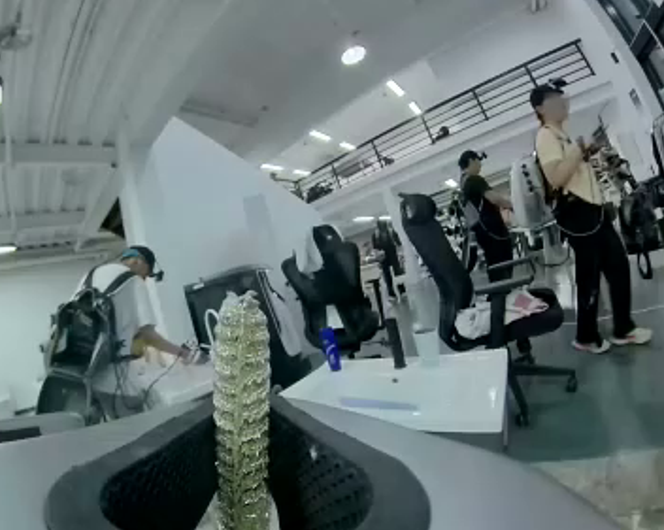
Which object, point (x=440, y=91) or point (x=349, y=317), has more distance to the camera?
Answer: point (x=440, y=91)
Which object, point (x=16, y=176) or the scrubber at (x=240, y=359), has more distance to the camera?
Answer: point (x=16, y=176)
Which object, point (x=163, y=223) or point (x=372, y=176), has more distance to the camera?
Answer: point (x=372, y=176)
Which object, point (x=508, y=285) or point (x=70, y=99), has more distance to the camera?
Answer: point (x=70, y=99)
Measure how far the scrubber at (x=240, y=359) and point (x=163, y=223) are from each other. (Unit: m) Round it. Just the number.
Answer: 2.5
